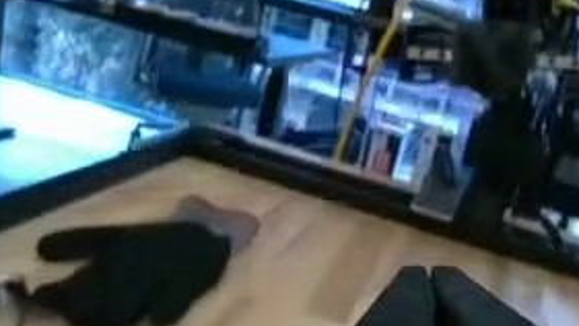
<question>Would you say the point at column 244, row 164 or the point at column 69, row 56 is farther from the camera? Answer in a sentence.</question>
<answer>Between the point at column 69, row 56 and the point at column 244, row 164, the one that lies farther from the camera is the point at column 69, row 56.</answer>
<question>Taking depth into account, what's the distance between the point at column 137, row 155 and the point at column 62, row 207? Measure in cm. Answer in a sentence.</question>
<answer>In the real scene, the point at column 137, row 155 and the point at column 62, row 207 are separated by 15 cm, point to point.</answer>
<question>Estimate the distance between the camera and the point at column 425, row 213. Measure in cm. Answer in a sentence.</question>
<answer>The z-distance from the camera to the point at column 425, row 213 is 76 cm.</answer>
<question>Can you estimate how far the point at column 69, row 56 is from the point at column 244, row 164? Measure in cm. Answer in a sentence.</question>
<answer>The point at column 244, row 164 and the point at column 69, row 56 are 328 cm apart.</answer>
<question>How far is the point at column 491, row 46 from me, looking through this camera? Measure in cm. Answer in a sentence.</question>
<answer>The camera is separated from the point at column 491, row 46 by 55 cm.</answer>
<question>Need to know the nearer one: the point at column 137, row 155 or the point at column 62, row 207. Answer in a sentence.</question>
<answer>In the depth comparison of the point at column 137, row 155 and the point at column 62, row 207, the closer one is the point at column 62, row 207.</answer>
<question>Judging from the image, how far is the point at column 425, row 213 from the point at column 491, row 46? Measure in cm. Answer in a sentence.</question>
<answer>The segment joining the point at column 425, row 213 and the point at column 491, row 46 has a length of 27 cm.</answer>
